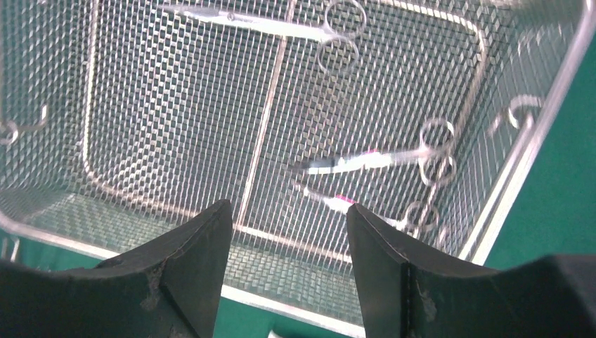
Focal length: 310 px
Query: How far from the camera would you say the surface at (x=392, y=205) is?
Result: 25.7 cm
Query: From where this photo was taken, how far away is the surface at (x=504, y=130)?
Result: 19.7 cm
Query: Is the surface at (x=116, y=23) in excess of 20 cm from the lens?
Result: yes
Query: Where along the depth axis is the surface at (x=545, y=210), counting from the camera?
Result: 24.7 cm
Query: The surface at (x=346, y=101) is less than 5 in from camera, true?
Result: no
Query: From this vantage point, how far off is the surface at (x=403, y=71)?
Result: 23.2 cm
